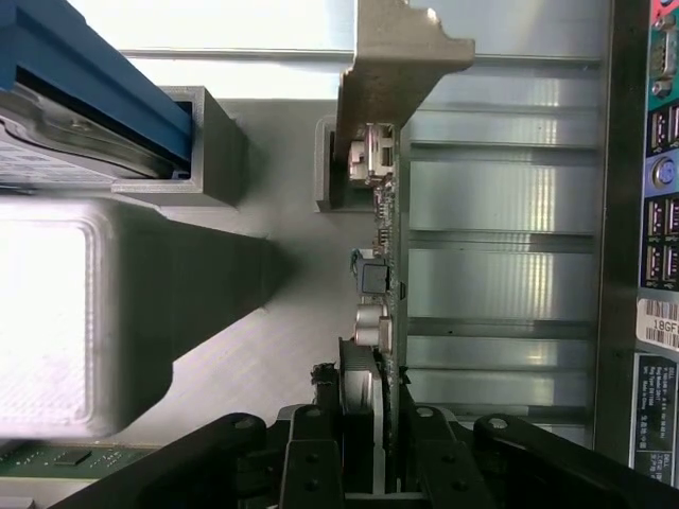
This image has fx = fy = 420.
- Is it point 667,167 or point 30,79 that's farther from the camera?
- point 667,167
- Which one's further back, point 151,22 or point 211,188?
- point 151,22
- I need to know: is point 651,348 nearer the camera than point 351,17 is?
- yes
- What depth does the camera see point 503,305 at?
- 7.4 in
